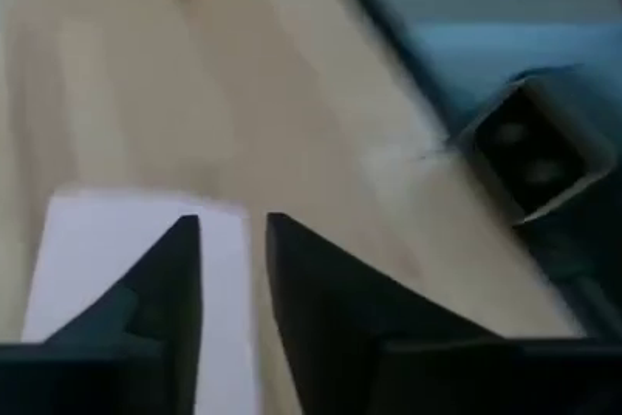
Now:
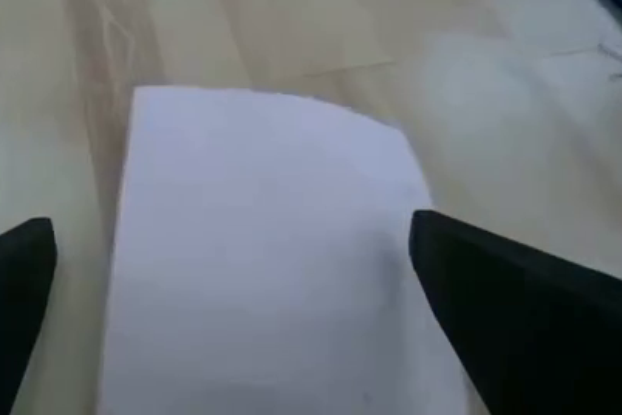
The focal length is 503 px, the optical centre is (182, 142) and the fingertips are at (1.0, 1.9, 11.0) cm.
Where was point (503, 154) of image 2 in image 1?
[321, 226]
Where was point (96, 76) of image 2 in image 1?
[30, 187]
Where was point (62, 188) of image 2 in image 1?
[2, 276]
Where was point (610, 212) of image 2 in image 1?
[395, 266]
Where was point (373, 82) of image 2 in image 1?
[226, 172]
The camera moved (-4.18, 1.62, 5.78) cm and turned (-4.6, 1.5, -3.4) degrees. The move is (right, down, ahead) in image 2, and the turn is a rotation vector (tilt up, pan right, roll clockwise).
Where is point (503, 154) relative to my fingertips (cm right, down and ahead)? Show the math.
Match in image 1: (321, 226)
Lens distortion: small
With the camera's turn undone = (321, 226) rotated by (4.6, -1.5, 3.4) degrees = (302, 192)
Parallax in x = 302 - 503 = -201 px
Pixels from centre = 302 - 182 = 120 px
Depth = (focal length · move right - pixels from centre · move ahead) / parallax = (503 · (-4.18) - 120 · 5.78) / (-201) = (-2102.54 - 693.6) / (-201) = -2796.14 / (-201) = 13.9 cm
Right of the camera = (x - centre x) · depth / focal length = (503 - 182) · 13.9 / 503 = 8.9 cm
Down from the camera = (y - centre y) · depth / focal length = (154 - 142) · 13.9 / 503 = 0.3 cm
Offset = (right, down, depth) - fingertips = (8.9, 0.3, 13.9) - (1.0, 1.9, 11.0) = (7.9, -1.6, 2.9) cm
Would closing now pinch that exact spot? no
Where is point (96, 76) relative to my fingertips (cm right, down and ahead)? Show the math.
Match in image 1: (30, 187)
Lens distortion: small
With the camera's turn undone = (30, 187) rotated by (4.6, -1.5, 3.4) degrees = (15, 137)
Parallax in x = 15 - 96 = -81 px
Pixels from centre = 15 - 182 = -167 px
Depth = (focal length · move right - pixels from centre · move ahead) / parallax = (503 · (-4.18) - (-167) · 5.78) / (-81) = (-2102.54 - (-965.26)) / (-81) = -1137.28 / (-81) = 14.0 cm
Right of the camera = (x - centre x) · depth / focal length = (96 - 182) · 14.0 / 503 = -2.4 cm
Down from the camera = (y - centre y) · depth / focal length = (76 - 142) · 14.0 / 503 = -1.8 cm
Offset = (right, down, depth) - fingertips = (-2.4, -1.8, 14.0) - (1.0, 1.9, 11.0) = (-3.4, -3.7, 3.0) cm
Would closing now pinch that exact spot? no
